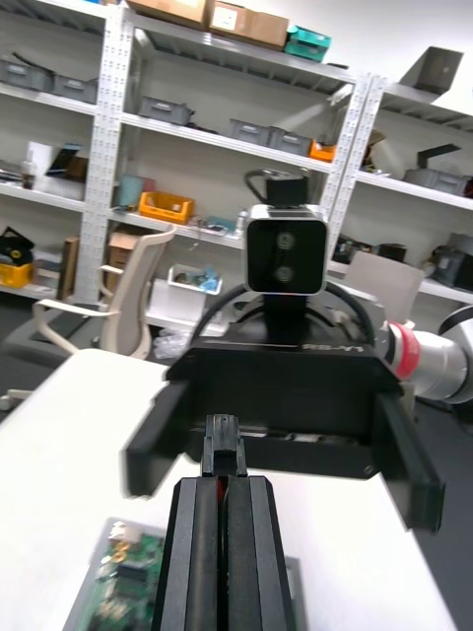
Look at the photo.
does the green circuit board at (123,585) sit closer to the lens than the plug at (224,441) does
No.
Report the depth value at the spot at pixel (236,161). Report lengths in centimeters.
279.6
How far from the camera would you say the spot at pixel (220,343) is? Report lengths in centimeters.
19.5
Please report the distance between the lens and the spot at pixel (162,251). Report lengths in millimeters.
1555
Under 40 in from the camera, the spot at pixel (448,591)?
No.
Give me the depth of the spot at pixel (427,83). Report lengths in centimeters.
213.9
